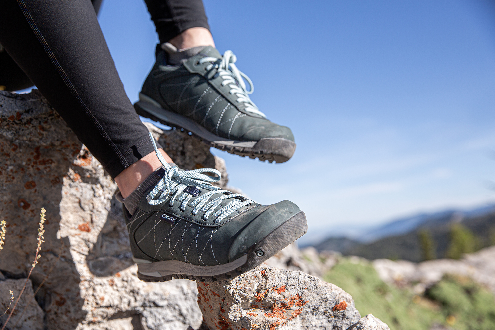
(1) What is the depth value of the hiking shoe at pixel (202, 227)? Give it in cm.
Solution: 46.2
